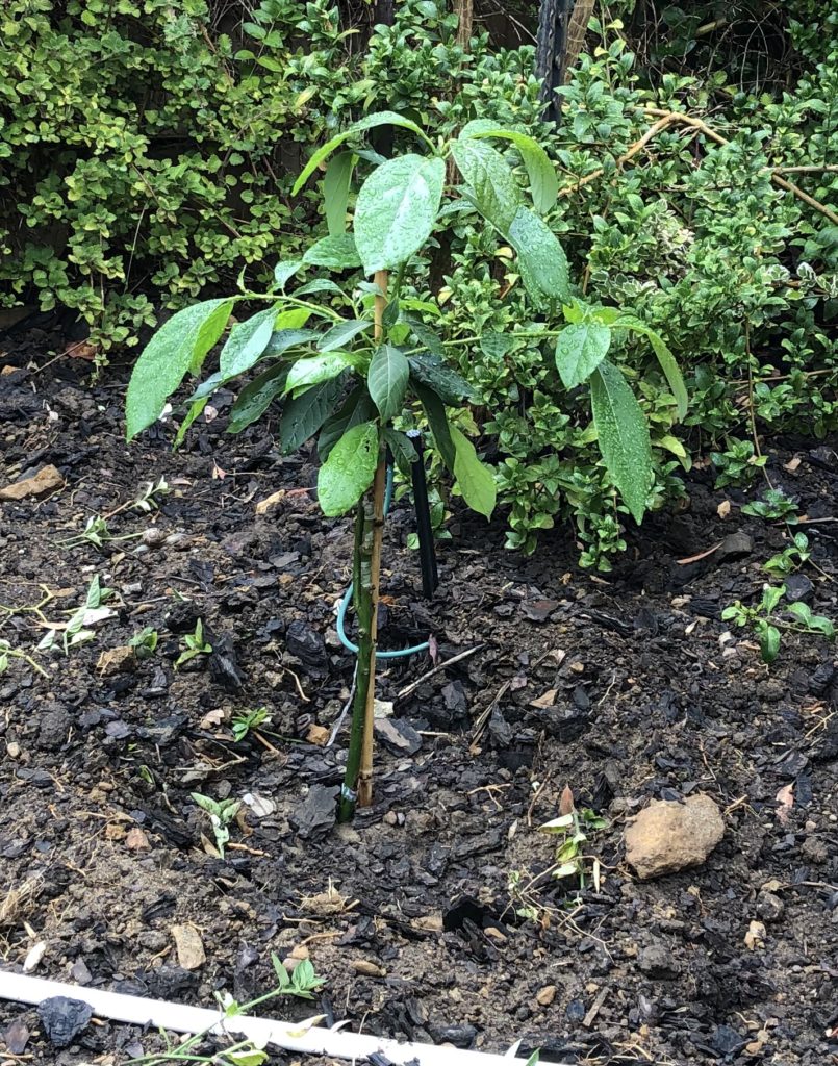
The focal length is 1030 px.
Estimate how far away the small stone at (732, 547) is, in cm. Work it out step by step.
Edges: (717, 551), (753, 543)
Physical span ≈ 9.5 cm
Span in pixels = √((753 − 717)² + (551 − 543)²) = 37 px
Distance = focal length × physical span ÷ span in pixels = 1030 × 9.5 ÷ 37 = 264.5 cm
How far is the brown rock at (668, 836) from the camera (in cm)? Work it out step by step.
Edges: (623, 846), (724, 821)
Physical span ≈ 19.1 cm
Span in pixels = √((724 − 623)² + (846 − 821)²) = 104 px
Distance = focal length × physical span ÷ span in pixels = 1030 × 19.1 ÷ 104 = 189.2 cm
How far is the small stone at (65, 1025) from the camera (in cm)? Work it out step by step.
Edges: (37, 1013), (92, 1013)
Physical span ≈ 8.0 cm
Span in pixels = 92 − 37 = 55 px
Distance = focal length × physical span ÷ span in pixels = 1030 × 8.0 ÷ 55 = 149.8 cm
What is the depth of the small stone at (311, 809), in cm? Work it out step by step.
Edges: (314, 785), (314, 840)
Physical span ≈ 10.6 cm
Span in pixels = 840 − 785 = 55 px
Distance = focal length × physical span ÷ span in pixels = 1030 × 10.6 ÷ 55 = 198.5 cm
